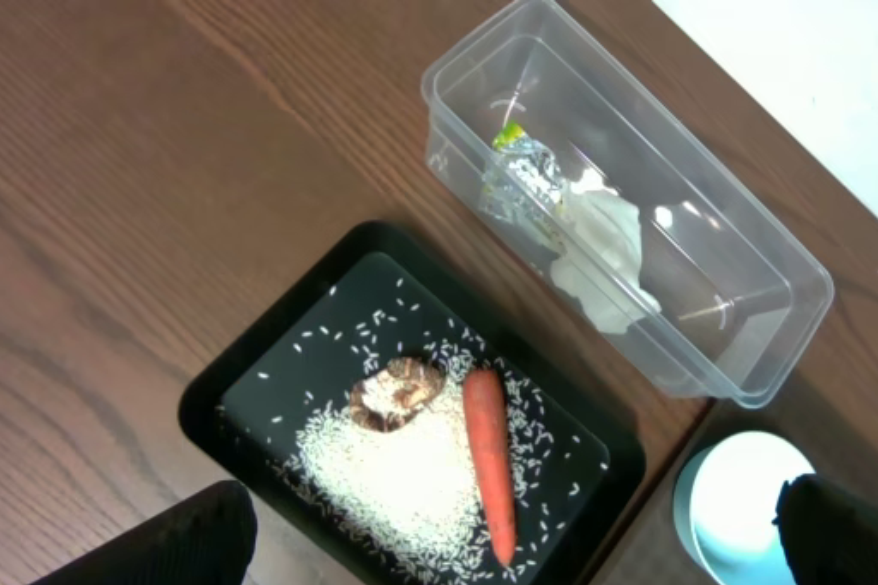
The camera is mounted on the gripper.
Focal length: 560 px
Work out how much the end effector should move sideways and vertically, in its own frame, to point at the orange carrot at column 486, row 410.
left 2.3 centimetres, then down 16.2 centimetres

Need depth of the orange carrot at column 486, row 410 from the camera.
around 38.8 centimetres

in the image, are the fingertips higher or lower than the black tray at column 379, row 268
lower

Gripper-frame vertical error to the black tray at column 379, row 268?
down 8.4 centimetres

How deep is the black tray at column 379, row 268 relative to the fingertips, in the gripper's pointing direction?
around 31.7 centimetres

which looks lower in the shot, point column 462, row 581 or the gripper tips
point column 462, row 581

